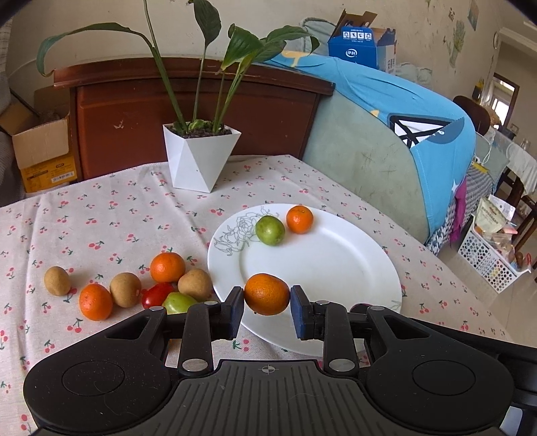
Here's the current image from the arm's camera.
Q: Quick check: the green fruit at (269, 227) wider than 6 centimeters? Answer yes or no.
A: no
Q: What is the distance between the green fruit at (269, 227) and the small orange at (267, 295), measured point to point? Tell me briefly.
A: It comes to 12.9 centimeters.
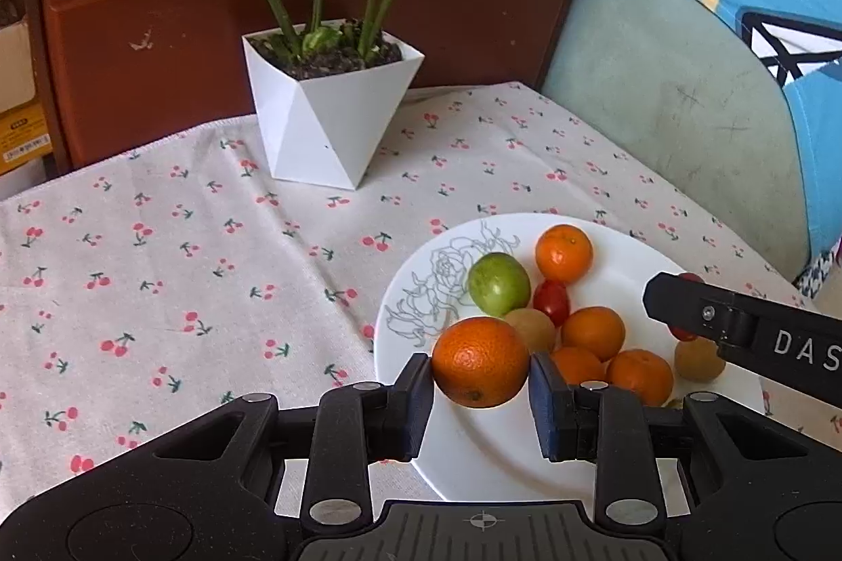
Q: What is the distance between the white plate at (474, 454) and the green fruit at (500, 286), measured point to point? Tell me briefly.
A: It comes to 7.9 centimeters.
